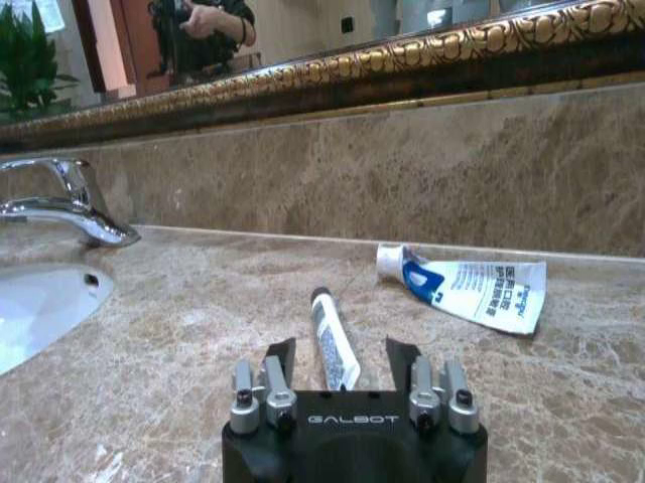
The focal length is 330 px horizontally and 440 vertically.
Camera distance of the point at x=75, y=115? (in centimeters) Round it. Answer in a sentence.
I'd say 62 centimeters.
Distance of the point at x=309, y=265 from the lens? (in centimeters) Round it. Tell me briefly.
Approximately 40 centimeters.
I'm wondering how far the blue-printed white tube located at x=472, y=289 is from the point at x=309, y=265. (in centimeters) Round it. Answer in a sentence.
I'd say 19 centimeters.
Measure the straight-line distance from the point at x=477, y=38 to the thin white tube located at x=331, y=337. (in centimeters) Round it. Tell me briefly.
Just about 26 centimeters.
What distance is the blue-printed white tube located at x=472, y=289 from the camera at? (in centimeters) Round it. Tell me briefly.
Around 29 centimeters.
